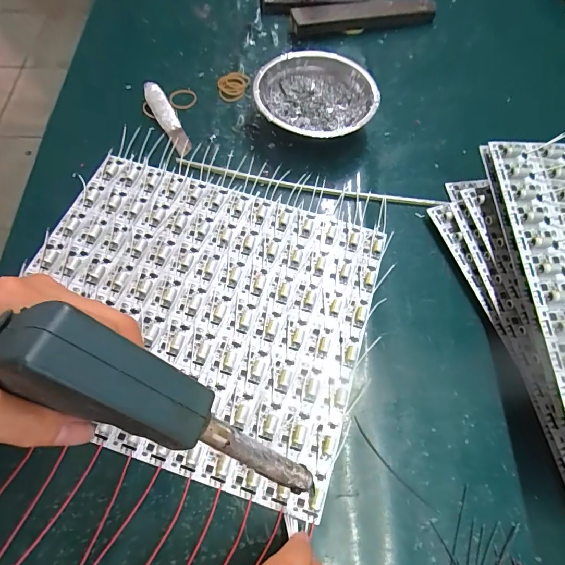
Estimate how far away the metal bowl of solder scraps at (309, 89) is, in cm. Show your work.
Edge pixels: (252, 94), (380, 94)
Actual size: about 13.7 cm
Size in the image = 380 - 252 = 128 px
Focal length: about 360 px
Depth = focal length * actual size / size in the image = 360 * 13.7 / 128 = 38.5 cm
